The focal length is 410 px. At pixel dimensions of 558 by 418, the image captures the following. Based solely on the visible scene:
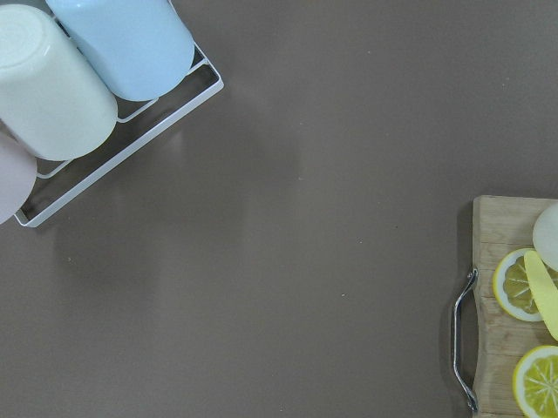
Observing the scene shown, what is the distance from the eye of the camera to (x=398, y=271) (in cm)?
34.8

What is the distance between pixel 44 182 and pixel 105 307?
0.432ft

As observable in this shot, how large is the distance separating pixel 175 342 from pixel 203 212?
0.115m

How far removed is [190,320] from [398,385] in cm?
18.2

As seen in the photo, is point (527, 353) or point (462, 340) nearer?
point (527, 353)

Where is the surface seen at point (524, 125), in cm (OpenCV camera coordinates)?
(21.8, -7.6, 35.9)

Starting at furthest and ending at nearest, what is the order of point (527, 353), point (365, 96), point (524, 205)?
point (365, 96)
point (524, 205)
point (527, 353)

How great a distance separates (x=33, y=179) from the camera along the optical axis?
28.8 cm

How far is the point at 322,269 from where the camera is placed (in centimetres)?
35.2

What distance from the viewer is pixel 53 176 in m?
0.378

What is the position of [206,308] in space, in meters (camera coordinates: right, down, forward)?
(-0.064, 0.085, 0.353)

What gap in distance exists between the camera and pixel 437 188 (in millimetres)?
356

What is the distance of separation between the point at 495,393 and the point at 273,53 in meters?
0.345

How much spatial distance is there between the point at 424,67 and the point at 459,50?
0.037 metres

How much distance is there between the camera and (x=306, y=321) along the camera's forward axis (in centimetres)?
34.6

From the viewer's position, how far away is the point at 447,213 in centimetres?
35.2

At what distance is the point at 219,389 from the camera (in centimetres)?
34.2

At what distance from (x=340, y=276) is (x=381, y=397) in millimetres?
103

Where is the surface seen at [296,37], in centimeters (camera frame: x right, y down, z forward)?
(1.6, -16.5, 38.5)

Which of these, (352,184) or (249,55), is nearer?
(352,184)

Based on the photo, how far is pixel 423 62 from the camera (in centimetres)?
37.4

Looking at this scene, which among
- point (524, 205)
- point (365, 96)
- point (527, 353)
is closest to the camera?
point (527, 353)

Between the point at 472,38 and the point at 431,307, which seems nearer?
the point at 431,307
